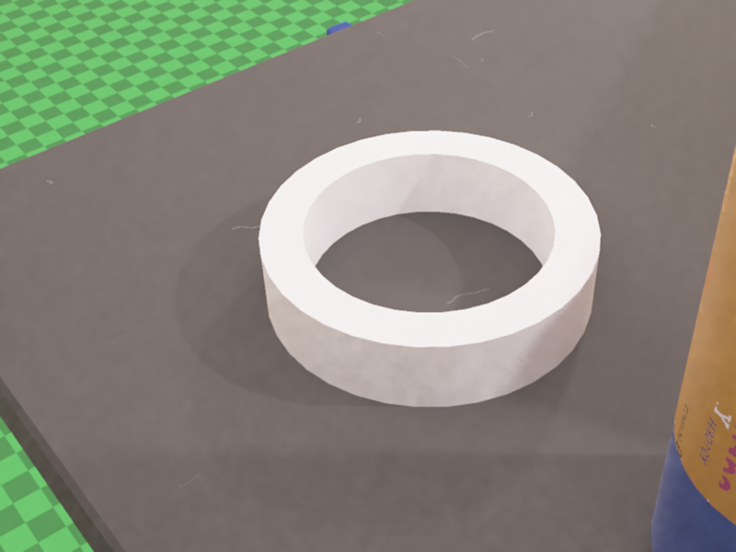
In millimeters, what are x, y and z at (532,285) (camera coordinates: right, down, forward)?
(46, 3, 310)

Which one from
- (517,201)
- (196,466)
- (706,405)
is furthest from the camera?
(517,201)

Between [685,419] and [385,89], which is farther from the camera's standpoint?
[385,89]

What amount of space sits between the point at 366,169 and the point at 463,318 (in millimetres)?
78

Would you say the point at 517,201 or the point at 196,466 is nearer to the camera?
the point at 196,466

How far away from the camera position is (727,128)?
0.41 metres

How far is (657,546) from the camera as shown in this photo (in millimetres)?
266

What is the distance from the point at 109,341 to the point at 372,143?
0.11 metres

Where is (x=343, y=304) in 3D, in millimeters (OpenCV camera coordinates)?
(-7, 8, 307)

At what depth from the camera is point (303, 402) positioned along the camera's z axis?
31.2 cm

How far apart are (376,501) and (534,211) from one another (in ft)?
0.37

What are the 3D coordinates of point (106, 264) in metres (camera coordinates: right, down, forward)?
(-0.086, -0.004, 0.361)

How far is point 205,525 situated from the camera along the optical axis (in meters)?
0.28

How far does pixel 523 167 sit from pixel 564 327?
0.212 feet

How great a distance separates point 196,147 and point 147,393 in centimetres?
12.3

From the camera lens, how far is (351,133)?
413 mm

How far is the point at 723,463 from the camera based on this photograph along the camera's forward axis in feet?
0.73

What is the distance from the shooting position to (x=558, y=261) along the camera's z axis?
12.49 inches

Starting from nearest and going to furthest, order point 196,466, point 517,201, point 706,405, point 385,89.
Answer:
point 706,405
point 196,466
point 517,201
point 385,89

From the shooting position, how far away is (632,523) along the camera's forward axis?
0.910ft

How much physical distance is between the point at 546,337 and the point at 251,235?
114mm

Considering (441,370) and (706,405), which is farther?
(441,370)

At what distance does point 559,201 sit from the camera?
13.33 inches
